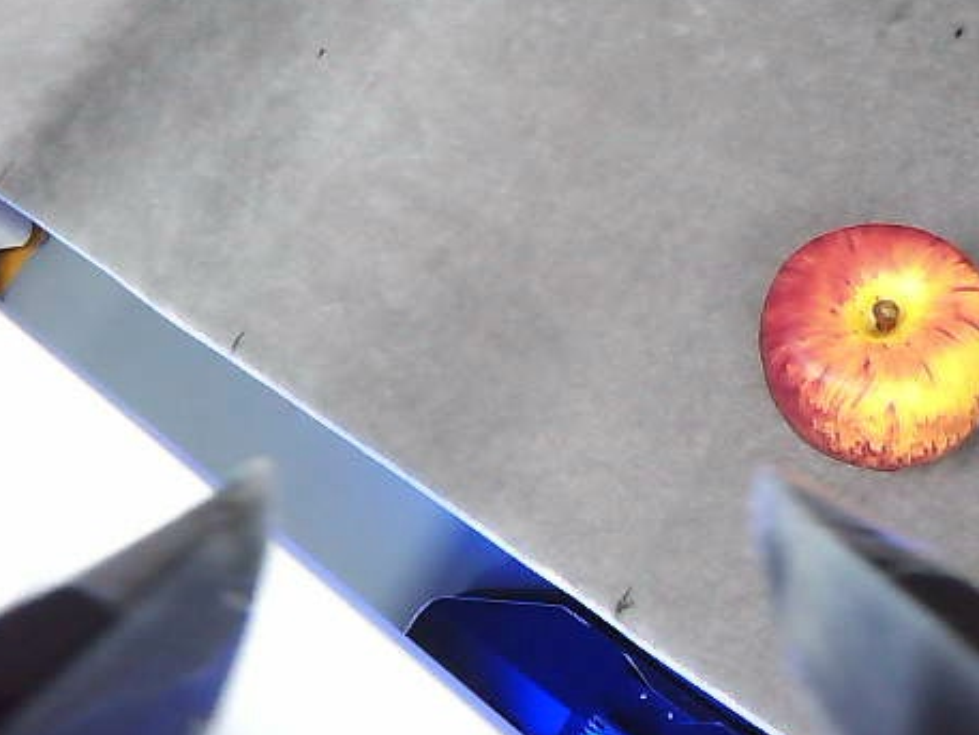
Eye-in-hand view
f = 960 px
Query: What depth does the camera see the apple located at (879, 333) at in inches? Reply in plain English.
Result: Depth: 11.0 in.
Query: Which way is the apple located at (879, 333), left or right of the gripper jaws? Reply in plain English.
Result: For the apple located at (879, 333), it's right.
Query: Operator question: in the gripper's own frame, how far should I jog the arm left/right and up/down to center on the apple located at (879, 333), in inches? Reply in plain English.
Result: Shift 4.1 in to the right and 1.4 in down.
